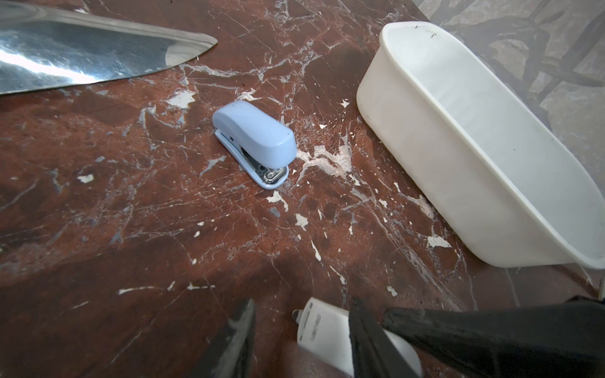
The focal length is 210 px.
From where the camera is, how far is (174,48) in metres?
0.174

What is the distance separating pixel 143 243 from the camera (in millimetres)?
114

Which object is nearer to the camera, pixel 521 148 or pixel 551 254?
pixel 551 254

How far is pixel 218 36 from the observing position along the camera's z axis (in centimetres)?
20.7

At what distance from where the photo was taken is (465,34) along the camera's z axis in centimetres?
50.0

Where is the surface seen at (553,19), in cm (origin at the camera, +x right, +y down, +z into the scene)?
(46.8, -29.4, 39.5)

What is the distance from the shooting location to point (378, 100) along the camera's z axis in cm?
19.9

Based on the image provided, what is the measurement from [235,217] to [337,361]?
0.301ft

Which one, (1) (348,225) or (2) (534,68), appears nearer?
(1) (348,225)

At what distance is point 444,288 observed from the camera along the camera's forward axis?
174mm

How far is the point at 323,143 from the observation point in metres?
0.195

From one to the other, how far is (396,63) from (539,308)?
16.3 cm

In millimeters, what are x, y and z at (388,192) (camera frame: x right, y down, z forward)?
(81, 4, 198)

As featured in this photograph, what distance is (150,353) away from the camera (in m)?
0.098

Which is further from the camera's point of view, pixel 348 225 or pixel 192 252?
pixel 348 225

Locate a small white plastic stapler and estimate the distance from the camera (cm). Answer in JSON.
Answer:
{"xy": [322, 337], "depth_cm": 10.5}

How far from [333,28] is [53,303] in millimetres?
364

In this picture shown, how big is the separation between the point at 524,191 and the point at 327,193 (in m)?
0.255
